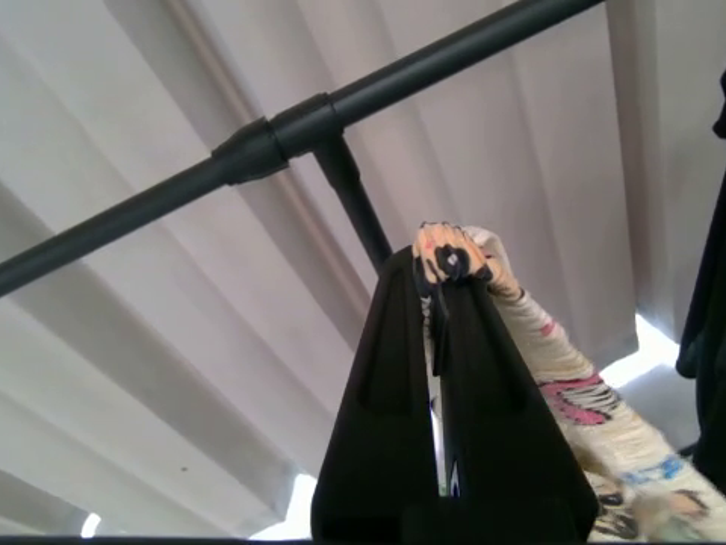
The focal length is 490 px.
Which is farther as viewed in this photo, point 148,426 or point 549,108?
point 148,426

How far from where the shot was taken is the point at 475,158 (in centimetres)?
79.0

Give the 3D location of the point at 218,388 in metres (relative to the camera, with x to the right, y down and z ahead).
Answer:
(-0.298, 0.239, 1.026)

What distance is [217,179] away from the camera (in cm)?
37.2

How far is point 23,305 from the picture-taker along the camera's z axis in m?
0.79

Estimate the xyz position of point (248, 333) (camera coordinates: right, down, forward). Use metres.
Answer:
(-0.220, 0.118, 0.957)

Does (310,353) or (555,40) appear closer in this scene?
(555,40)

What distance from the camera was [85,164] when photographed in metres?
0.69

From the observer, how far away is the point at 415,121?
744 millimetres

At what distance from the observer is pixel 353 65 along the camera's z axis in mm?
687

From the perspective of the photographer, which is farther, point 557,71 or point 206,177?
point 557,71

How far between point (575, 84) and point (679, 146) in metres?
0.29

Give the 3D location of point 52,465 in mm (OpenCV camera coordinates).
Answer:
(-655, 407, 1051)

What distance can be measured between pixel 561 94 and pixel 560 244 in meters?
0.30

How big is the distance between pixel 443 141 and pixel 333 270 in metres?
0.33

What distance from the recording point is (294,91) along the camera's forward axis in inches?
27.83

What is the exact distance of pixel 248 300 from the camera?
35.63 inches

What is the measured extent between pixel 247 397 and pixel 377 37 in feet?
2.48

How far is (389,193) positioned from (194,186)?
495 millimetres

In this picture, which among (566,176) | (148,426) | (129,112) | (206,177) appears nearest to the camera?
(206,177)

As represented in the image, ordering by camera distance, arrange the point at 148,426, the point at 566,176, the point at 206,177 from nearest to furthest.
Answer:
the point at 206,177
the point at 566,176
the point at 148,426

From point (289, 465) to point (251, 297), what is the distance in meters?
0.58

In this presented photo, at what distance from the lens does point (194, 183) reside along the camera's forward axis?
0.37 meters
